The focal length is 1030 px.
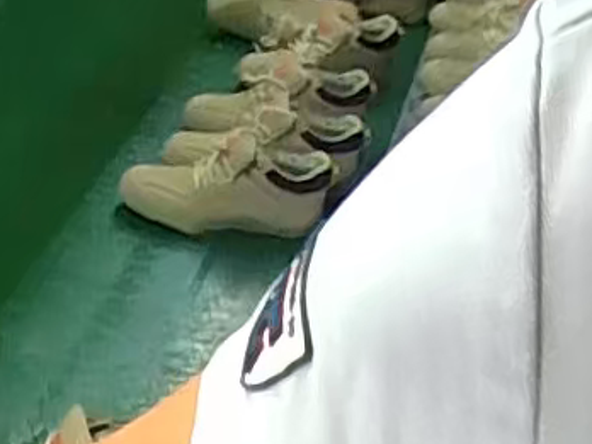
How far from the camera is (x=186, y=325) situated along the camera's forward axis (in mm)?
1213

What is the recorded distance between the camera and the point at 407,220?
0.29m

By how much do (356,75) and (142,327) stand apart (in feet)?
1.80

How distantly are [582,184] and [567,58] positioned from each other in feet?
0.09

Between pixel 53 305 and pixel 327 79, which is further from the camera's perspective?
pixel 327 79

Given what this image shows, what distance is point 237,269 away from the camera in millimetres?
1297

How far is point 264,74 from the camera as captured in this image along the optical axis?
59.30 inches

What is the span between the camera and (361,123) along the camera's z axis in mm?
1471

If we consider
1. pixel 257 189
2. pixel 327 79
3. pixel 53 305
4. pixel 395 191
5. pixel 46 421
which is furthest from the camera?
pixel 327 79

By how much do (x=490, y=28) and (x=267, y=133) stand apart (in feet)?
1.67

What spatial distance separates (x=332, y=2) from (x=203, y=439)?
1423mm

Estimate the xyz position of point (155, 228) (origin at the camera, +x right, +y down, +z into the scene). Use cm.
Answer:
(-18.4, 0.9, 133.6)

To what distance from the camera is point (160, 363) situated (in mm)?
1163

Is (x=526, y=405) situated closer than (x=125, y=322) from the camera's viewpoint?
Yes

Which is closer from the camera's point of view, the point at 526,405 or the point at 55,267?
the point at 526,405

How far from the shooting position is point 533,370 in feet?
0.76

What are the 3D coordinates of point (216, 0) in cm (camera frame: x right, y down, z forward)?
(-13.5, -37.9, 174.7)

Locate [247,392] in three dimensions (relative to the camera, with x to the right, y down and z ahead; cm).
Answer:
(-1.5, 5.4, 32.5)

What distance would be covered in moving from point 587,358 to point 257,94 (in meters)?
1.23

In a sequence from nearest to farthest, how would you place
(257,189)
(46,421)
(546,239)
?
1. (546,239)
2. (46,421)
3. (257,189)

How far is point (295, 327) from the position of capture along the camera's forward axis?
0.30 meters

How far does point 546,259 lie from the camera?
0.22 metres

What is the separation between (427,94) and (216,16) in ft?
1.36
